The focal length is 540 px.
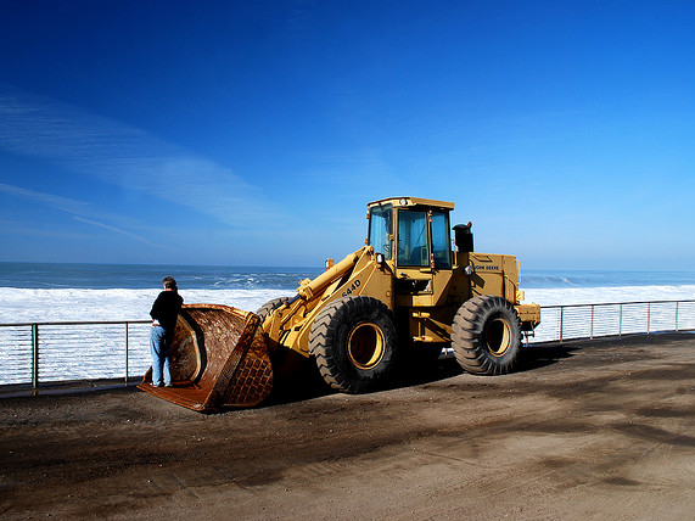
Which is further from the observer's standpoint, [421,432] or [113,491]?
[421,432]

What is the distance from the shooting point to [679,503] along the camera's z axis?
4.37m

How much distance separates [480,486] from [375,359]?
401cm

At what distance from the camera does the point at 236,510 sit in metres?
4.15

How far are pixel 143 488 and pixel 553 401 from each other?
5.99 metres

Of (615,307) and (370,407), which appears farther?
(615,307)

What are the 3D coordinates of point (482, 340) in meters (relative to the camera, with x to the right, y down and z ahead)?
(2.44, 1.44, 9.75)

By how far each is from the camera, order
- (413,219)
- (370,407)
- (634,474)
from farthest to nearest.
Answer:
(413,219) > (370,407) > (634,474)

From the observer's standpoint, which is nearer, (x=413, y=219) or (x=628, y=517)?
(x=628, y=517)

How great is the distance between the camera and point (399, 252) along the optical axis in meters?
9.65

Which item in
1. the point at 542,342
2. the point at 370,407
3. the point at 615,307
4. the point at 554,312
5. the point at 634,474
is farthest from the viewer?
the point at 615,307

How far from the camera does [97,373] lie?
1201 centimetres

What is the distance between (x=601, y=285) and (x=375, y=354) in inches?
2742

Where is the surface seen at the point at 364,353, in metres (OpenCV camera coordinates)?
(0.28, 1.54, 8.85)

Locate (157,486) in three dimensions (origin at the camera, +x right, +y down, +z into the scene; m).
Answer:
(-1.66, 1.97, 4.62)

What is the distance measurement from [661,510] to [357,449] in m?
2.77

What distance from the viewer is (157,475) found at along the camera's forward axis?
4.88 m

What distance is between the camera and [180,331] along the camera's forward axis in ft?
28.5

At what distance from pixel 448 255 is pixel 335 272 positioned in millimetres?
2510

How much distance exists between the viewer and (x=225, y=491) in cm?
453

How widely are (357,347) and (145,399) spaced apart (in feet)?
11.0

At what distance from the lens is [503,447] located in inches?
229

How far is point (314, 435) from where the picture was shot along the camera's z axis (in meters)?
6.24
